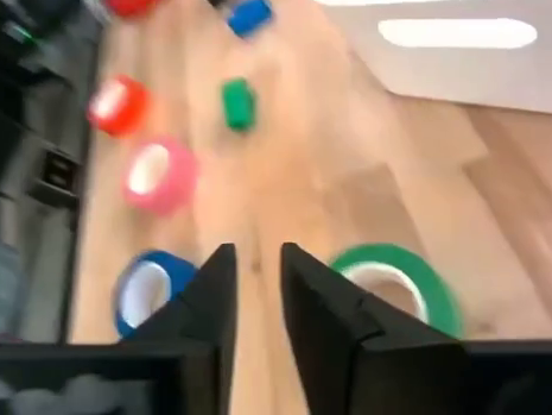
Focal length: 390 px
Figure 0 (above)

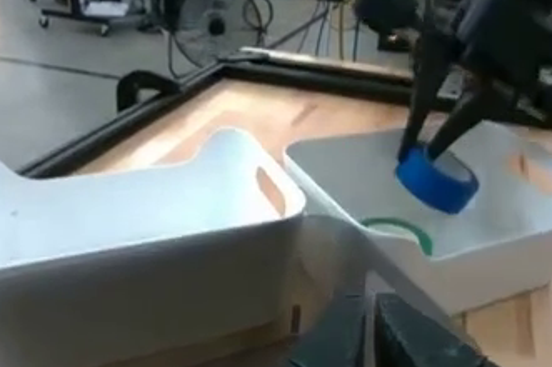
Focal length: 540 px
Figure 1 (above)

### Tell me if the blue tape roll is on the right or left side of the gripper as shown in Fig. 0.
left

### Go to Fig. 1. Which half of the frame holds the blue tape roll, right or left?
right

